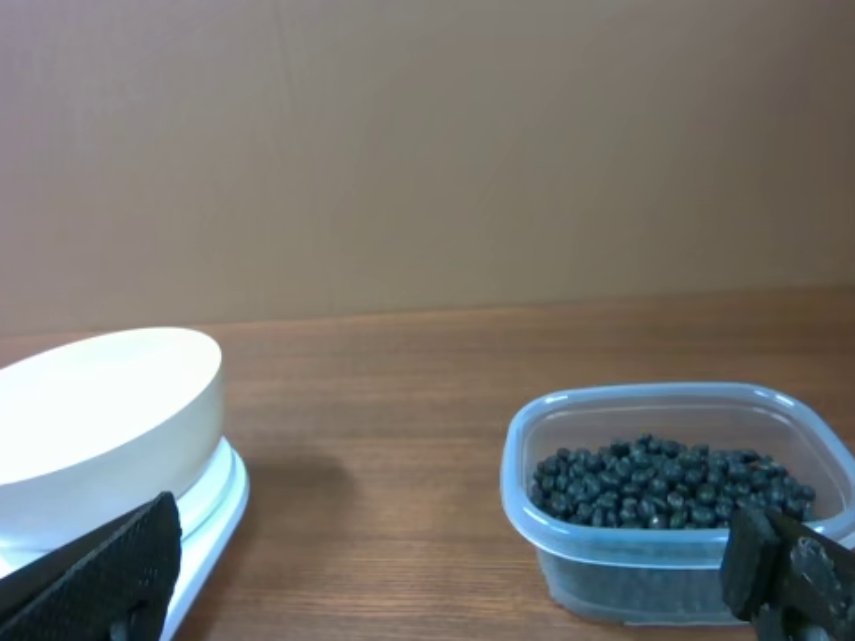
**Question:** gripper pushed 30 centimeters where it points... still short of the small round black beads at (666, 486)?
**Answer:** no

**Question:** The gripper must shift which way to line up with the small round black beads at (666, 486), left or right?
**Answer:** right

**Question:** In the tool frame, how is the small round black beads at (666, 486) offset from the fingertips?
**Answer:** 9.8 centimeters to the right, 11.8 centimeters down, 15.0 centimeters forward

